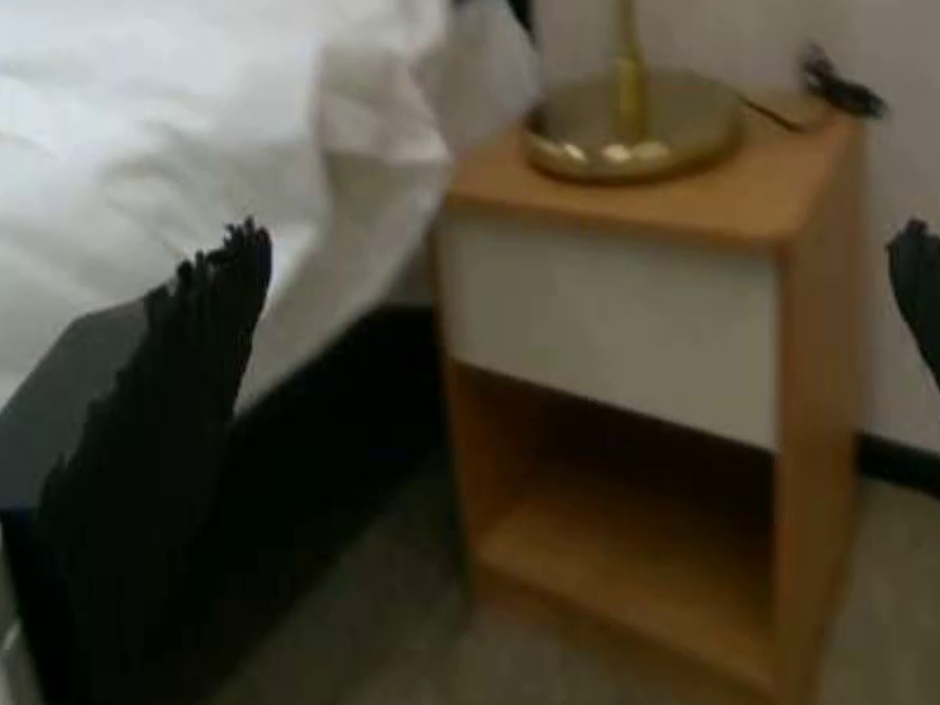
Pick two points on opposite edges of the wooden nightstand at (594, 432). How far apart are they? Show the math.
Actual size ≈ 46.0 cm
Edges: (451, 434), (854, 430)
Size in pixels = √((854 − 451)² + (434 − 430)²) = 403 px
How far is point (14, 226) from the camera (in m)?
0.57
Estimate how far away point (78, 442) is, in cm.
7.7
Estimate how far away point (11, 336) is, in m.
0.55
